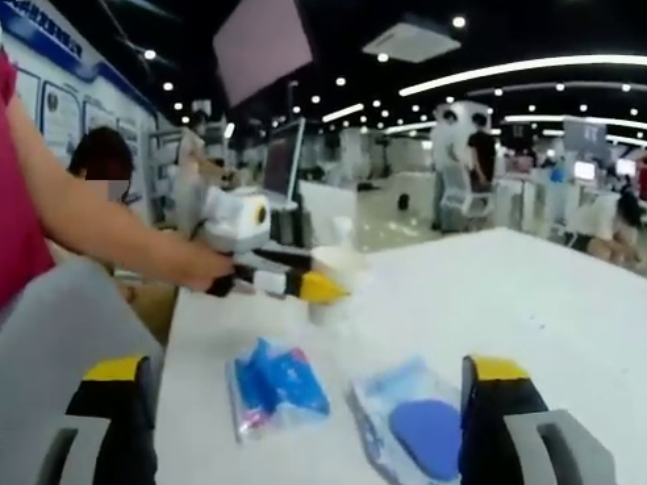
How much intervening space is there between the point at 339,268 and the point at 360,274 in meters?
0.023

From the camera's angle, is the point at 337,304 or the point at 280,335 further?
the point at 280,335

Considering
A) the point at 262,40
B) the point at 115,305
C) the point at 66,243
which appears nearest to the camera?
the point at 66,243

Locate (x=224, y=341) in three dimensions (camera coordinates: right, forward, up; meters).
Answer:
(-0.157, 0.408, -0.159)

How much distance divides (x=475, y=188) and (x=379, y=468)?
10.582 ft

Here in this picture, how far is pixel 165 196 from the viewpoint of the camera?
420.8 cm

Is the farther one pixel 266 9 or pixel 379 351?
pixel 266 9

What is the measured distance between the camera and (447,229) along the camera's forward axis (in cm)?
325.6

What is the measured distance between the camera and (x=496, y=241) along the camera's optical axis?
86.3 cm

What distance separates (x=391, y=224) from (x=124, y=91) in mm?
4520

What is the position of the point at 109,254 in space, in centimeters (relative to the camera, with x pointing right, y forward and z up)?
(-25.9, 26.8, -1.5)

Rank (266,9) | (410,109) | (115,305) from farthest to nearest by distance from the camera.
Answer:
(410,109), (266,9), (115,305)

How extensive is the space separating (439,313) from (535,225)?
13.019 feet

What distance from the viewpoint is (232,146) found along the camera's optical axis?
4139 mm

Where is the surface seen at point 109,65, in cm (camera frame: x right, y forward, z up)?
(-247.8, 206.1, 212.2)

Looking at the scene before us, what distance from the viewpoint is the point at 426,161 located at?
502.7cm

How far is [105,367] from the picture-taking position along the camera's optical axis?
75mm

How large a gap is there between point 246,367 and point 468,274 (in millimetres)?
548

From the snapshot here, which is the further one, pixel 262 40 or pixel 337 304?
pixel 262 40

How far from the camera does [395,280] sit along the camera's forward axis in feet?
2.014

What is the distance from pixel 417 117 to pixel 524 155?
8.427 feet

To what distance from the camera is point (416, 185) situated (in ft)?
15.766

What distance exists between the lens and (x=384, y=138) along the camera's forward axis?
508.2cm
